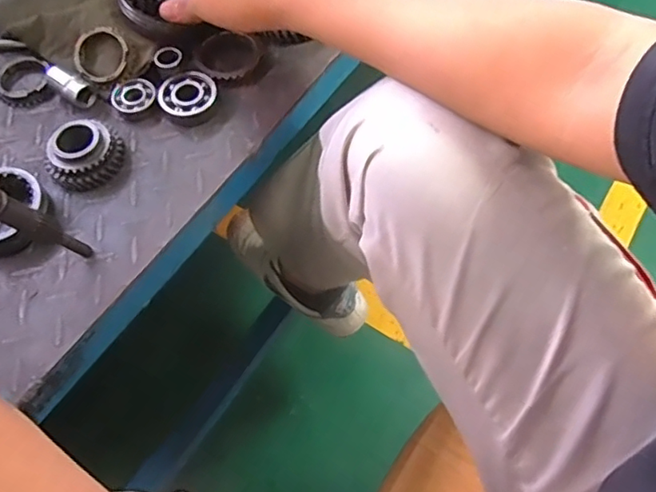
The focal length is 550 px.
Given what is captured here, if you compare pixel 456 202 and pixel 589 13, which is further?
pixel 456 202

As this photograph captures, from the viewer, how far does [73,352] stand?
1.304 ft

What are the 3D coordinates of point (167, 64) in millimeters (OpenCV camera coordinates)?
(-145, -164, 494)

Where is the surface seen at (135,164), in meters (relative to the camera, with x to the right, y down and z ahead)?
(-0.166, -0.070, 0.471)

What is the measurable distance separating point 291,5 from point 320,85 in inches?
3.92

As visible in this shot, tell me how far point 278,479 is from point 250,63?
721 millimetres

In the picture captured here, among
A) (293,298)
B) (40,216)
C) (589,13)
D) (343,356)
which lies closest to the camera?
(589,13)

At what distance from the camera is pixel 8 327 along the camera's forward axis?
1.315ft

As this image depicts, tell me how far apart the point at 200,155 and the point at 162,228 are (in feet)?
0.25

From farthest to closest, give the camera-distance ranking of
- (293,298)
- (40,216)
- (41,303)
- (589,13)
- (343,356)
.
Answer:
(343,356), (293,298), (41,303), (40,216), (589,13)

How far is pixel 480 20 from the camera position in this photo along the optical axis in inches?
13.86

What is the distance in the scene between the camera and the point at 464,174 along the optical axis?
14.83 inches

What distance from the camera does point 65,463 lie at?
0.23m

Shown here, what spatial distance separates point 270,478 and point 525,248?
2.405 ft

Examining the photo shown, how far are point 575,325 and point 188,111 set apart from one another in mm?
358

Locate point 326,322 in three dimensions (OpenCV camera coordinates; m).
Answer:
(-0.002, 0.112, 0.805)

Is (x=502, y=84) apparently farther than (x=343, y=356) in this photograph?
No

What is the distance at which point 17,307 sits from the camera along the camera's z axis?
409mm

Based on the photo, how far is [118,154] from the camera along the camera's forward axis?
46.6cm

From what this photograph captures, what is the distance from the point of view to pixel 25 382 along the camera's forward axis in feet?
1.25

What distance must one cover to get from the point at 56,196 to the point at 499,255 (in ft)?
1.18

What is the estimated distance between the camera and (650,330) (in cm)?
40.8

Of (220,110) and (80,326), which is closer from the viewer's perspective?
(80,326)
